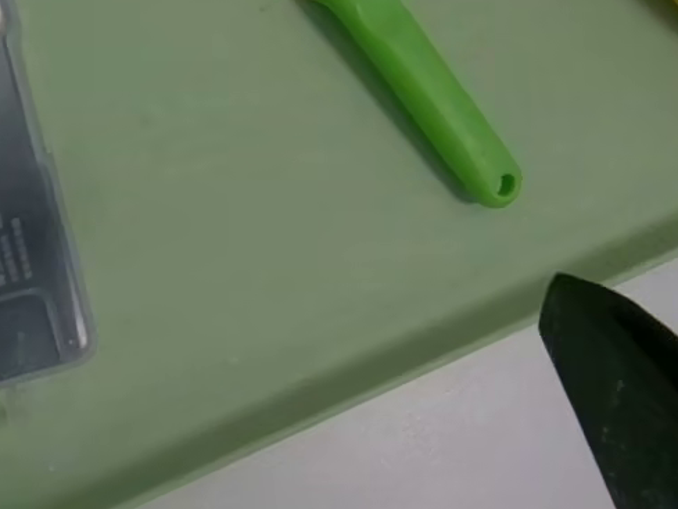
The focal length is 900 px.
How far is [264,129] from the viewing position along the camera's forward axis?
0.231 m

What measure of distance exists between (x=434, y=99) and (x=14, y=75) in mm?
104

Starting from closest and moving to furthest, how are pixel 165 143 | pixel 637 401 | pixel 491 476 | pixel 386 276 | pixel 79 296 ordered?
pixel 637 401
pixel 79 296
pixel 165 143
pixel 386 276
pixel 491 476

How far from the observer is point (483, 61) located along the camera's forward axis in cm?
25.5

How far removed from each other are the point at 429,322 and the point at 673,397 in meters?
0.152

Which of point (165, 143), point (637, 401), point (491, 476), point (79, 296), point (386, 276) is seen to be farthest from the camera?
point (491, 476)

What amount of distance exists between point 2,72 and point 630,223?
18.1cm

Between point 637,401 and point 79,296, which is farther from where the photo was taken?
point 79,296

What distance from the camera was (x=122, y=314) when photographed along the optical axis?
0.218 metres

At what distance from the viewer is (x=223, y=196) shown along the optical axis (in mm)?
227

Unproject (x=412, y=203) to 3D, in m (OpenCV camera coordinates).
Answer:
(0.018, -0.013, 0.250)

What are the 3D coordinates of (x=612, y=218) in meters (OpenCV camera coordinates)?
(0.074, -0.009, 0.276)

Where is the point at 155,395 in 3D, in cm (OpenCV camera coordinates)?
(-4.7, 3.6, 22.4)

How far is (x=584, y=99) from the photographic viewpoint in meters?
0.269

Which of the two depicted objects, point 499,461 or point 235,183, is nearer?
point 235,183

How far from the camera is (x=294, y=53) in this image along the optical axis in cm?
23.2

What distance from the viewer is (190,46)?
22.1 centimetres

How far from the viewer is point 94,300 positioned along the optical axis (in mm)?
215

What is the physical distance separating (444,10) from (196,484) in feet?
0.459

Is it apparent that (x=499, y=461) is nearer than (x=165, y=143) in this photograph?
No

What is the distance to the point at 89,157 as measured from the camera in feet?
0.696

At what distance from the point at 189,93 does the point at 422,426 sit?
0.370 ft

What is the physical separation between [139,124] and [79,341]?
2.19 inches
